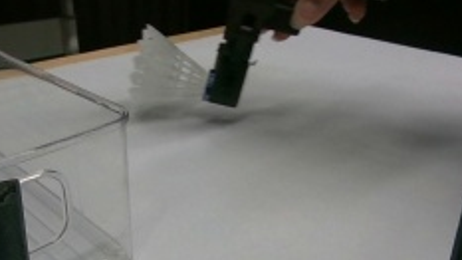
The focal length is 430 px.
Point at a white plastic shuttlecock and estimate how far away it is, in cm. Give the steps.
Location: (167, 78)
Endpoints: (136, 63), (206, 77)
Span in pixels = √((206 - 136)² + (77 - 63)²) = 71 px
Physical span ≈ 5.7 cm
Distance = focal length · physical span / span in pixels = 430 · 5.7 / 71 = 34.5 cm
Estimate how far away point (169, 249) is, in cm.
22.5
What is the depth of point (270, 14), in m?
0.282
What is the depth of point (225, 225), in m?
0.244
